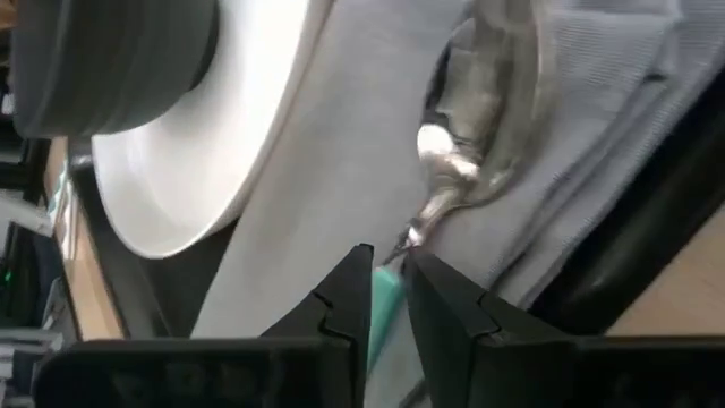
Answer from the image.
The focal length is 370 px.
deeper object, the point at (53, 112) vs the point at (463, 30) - The point at (53, 112).
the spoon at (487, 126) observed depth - 4 inches.
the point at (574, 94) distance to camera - 3 inches.
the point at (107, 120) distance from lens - 7 inches.
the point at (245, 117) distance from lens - 8 inches.
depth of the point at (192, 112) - 9 inches.
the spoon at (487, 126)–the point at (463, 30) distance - 1 inch.
